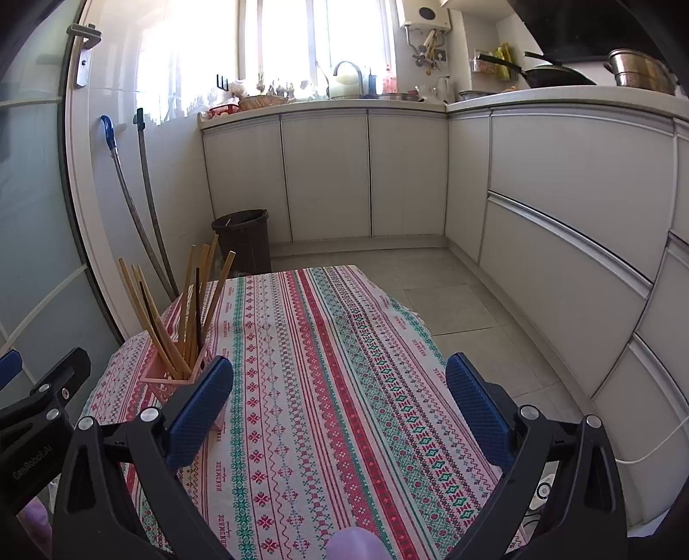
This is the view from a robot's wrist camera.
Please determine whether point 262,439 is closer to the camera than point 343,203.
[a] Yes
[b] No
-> a
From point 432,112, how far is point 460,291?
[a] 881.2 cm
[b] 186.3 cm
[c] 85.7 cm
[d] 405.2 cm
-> c
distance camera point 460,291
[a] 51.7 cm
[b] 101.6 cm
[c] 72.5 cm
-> b
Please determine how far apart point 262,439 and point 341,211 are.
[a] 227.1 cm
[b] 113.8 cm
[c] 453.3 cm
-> b
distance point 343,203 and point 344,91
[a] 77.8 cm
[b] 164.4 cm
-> a
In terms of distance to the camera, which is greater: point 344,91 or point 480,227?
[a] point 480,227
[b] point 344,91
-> b
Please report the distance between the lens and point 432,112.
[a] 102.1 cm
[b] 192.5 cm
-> a
